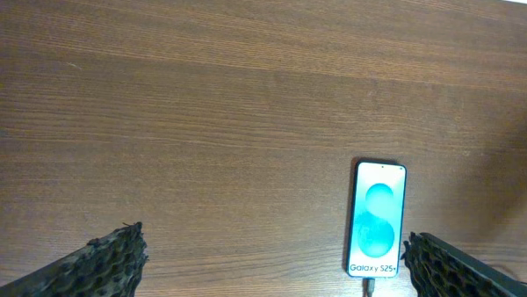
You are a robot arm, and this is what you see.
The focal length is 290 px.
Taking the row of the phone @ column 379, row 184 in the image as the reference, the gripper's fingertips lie below it.
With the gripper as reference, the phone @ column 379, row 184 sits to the right.
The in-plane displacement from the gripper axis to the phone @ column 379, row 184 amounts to 13.7 cm right and 15.2 cm down.
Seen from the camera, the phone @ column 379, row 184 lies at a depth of 39.6 cm.
